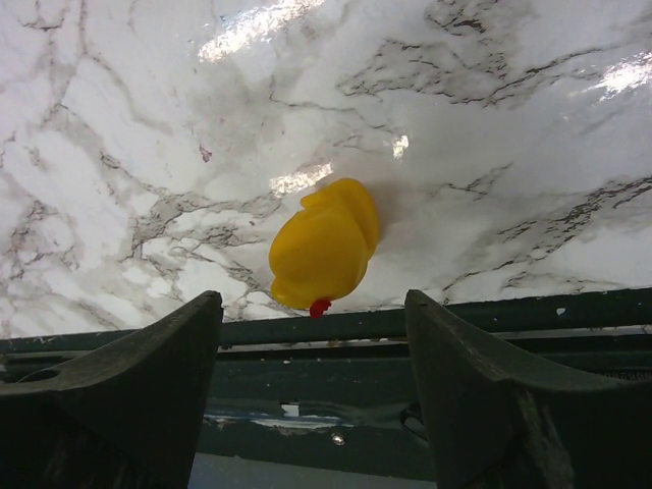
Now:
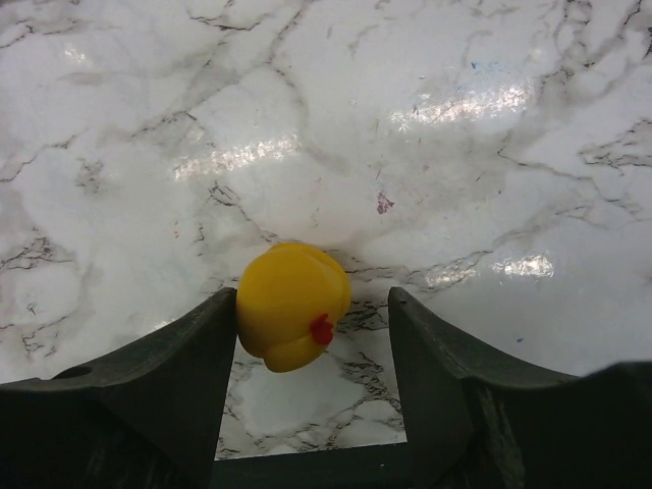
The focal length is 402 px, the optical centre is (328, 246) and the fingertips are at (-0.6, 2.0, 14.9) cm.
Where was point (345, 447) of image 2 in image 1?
[250, 320]
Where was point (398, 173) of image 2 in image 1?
[205, 128]
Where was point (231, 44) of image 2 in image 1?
[56, 42]
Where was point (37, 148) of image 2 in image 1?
[1, 143]
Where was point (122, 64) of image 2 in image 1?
[8, 73]
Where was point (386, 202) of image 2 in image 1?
[206, 152]
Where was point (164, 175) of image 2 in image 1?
[72, 152]
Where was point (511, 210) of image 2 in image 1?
[297, 147]
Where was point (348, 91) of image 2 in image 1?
[145, 64]
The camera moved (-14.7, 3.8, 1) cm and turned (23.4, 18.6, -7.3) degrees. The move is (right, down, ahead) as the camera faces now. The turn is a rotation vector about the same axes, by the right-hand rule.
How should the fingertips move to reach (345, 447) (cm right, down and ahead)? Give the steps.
Match in image 1: (250, 320)
Lens distortion: small
With the camera's turn undone = (250, 320) rotated by (-23.4, -18.6, 7.3) degrees = (40, 519)
Disparity in x = 40 − 345 = -305 px
Pixels from centre = 40 − 328 = -288 px
Depth = (focal length × move right − pixels from centre × move ahead) ÷ disparity = (402 × (-14.7) − (-288) × 1) ÷ (-305) = (-5909.4 − (-288)) ÷ (-305) = -5621.4 ÷ (-305) = 18.4 cm
Right of the camera = (x − centre x) × depth ÷ focal length = (345 − 328) × 18.4 ÷ 402 = 0.8 cm
Down from the camera = (y − centre y) × depth ÷ focal length = (447 − 246) × 18.4 ÷ 402 = 9.2 cm
From the fingertips = (right, down, depth) − fingertips = (0.8, 9.2, 18.4) − (-0.6, 2.0, 14.9) = (1.4, 7.2, 3.5) cm
Between the fingers? no
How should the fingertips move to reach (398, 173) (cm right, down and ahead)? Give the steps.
Match in image 1: (205, 128)
Lens distortion: small
With the camera's turn undone = (205, 128) rotated by (-23.4, -18.6, 7.3) degrees = (58, 266)
Disparity in x = 58 − 398 = -340 px
Pixels from centre = 58 − 328 = -270 px
Depth = (focal length × move right − pixels from centre × move ahead) ÷ disparity = (402 × (-14.7) − (-270) × 1) ÷ (-340) = (-5909.4 − (-270)) ÷ (-340) = -5639.4 ÷ (-340) = 16.6 cm
Right of the camera = (x − centre x) × depth ÷ focal length = (398 − 328) × 16.6 ÷ 402 = 2.9 cm
Down from the camera = (y − centre y) × depth ÷ focal length = (173 − 246) × 16.6 ÷ 402 = -3.0 cm
From the fingertips = (right, down, depth) − fingertips = (2.9, -3.0, 16.6) − (-0.6, 2.0, 14.9) = (3.5, -5.0, 1.7) cm
Between the fingers? no
